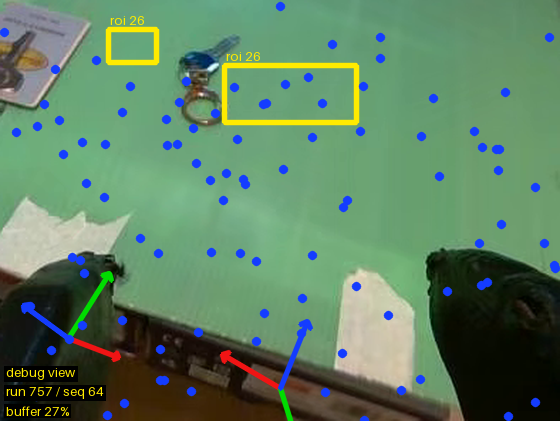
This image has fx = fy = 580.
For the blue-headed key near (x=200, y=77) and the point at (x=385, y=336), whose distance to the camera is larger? The blue-headed key near (x=200, y=77)
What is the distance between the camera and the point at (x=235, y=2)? 384 millimeters
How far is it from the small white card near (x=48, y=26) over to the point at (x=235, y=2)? 125 millimeters
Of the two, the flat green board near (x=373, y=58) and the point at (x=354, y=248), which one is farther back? The flat green board near (x=373, y=58)
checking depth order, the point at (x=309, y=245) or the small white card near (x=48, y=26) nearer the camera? The point at (x=309, y=245)
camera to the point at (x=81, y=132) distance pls 285 millimeters
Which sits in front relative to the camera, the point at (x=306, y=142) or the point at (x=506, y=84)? The point at (x=306, y=142)
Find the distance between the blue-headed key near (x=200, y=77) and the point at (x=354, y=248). 131 millimeters
